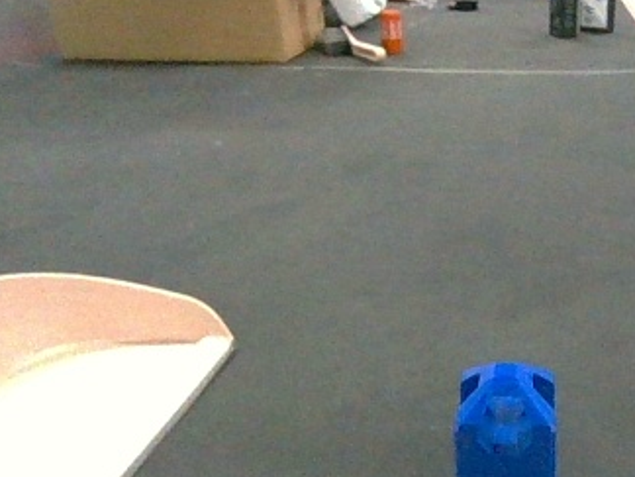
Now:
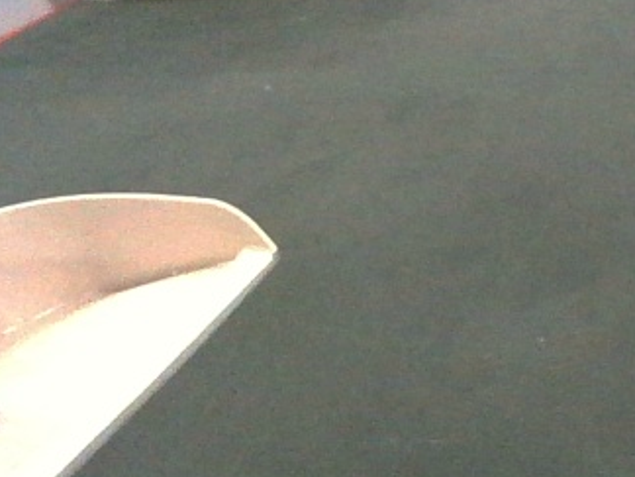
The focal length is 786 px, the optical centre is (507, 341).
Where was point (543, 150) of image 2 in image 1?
[501, 202]
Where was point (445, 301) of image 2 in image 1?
[426, 315]
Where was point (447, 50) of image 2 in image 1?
[396, 123]
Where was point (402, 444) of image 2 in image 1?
[402, 429]
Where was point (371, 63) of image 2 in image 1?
[321, 129]
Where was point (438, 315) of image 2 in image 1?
[420, 325]
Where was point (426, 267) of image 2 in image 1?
[401, 289]
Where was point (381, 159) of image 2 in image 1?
[341, 204]
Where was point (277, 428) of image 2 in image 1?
[265, 417]
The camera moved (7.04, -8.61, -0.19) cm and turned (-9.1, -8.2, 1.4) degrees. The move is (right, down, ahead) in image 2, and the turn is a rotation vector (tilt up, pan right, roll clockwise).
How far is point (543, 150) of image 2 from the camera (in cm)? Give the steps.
Match in image 1: (501, 202)
Lens distortion: small
Without the rotation = (501, 202) rotated by (9.1, 8.2, -1.4) degrees = (611, 65)
Shift in y = 65 - 150 = -85 px
Pixels from centre = 65 - 341 = -276 px
Depth = (focal length · move down - pixels from centre · move ahead) / shift = (786 · (-8.61) - (-276) · (-0.19)) / (-85) = (-6767.46 - 52.44) / (-85) = -6819.9 / (-85) = 80.2 cm
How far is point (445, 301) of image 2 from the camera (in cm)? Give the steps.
Match in image 1: (426, 315)
Lens distortion: small
Without the rotation = (426, 315) rotated by (9.1, 8.2, -1.4) degrees = (536, 189)
Shift in y = 189 - 301 = -112 px
Pixels from centre = 189 - 341 = -152 px
Depth = (focal length · move down - pixels from centre · move ahead) / shift = (786 · (-8.61) - (-152) · (-0.19)) / (-112) = (-6767.46 - 28.88) / (-112) = -6796.34 / (-112) = 60.7 cm
